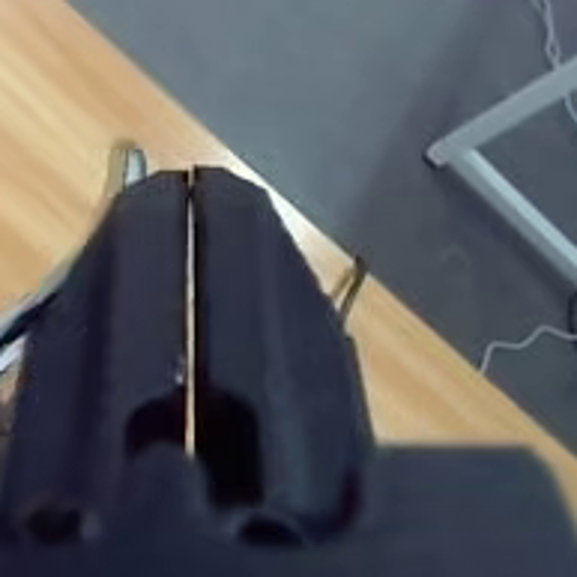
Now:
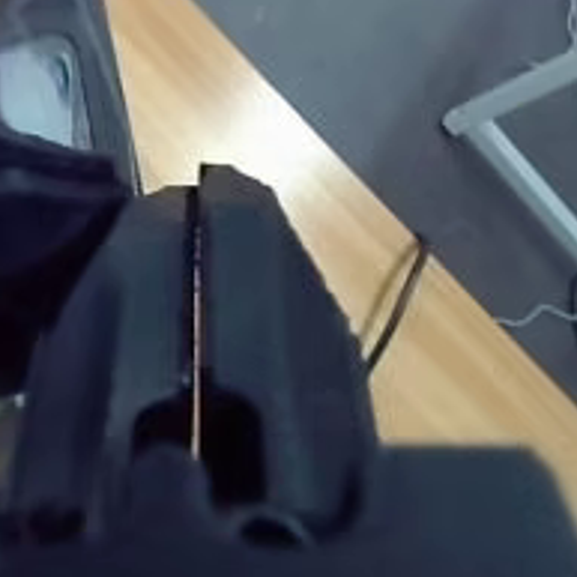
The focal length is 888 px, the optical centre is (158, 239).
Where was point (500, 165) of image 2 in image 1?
[487, 192]
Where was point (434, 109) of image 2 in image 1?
[418, 142]
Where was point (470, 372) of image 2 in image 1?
[416, 384]
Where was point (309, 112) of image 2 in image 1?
[294, 154]
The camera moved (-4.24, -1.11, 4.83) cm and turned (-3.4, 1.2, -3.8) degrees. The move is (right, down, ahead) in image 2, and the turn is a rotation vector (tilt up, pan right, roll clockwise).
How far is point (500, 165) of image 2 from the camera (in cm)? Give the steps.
Same point in image 1: (487, 192)
Lens distortion: small
With the camera's turn undone = (487, 192) rotated by (3.4, -1.2, 3.8) degrees = (471, 161)
Parallax in x = 471 - 500 = -29 px
Pixels from centre = 471 - 158 = 313 px
Depth = (focal length · move right - pixels from centre · move ahead) / parallax = (888 · (-4.24) - 313 · 4.83) / (-29) = (-3765.12 - 1511.79) / (-29) = -5276.91 / (-29) = 182.0 cm
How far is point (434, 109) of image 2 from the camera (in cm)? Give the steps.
Same point in image 1: (418, 142)
Lens distortion: small
With the camera's turn undone = (418, 142) rotated by (3.4, -1.2, 3.8) degrees = (407, 106)
Parallax in x = 407 - 434 = -27 px
Pixels from centre = 407 - 158 = 249 px
Depth = (focal length · move right - pixels from centre · move ahead) / parallax = (888 · (-4.24) - 249 · 4.83) / (-27) = (-3765.12 - 1202.67) / (-27) = -4967.79 / (-27) = 184.0 cm
